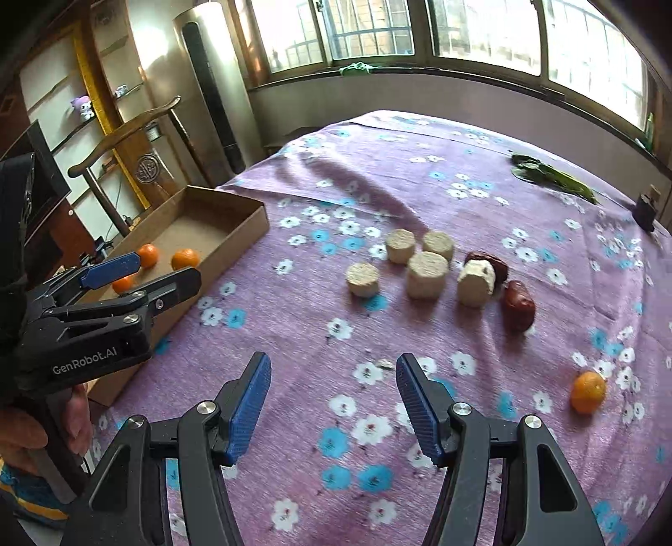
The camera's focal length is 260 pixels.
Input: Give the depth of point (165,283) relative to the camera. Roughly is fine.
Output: approx. 123 mm
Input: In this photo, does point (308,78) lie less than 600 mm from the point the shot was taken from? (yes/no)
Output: no
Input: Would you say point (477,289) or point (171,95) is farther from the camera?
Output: point (171,95)
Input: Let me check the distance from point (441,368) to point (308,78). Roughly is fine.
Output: approx. 1759 mm
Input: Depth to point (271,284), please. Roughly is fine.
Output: approx. 254 mm
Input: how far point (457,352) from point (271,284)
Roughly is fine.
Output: approx. 182 mm
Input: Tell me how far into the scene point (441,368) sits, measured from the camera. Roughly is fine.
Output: approx. 167 mm
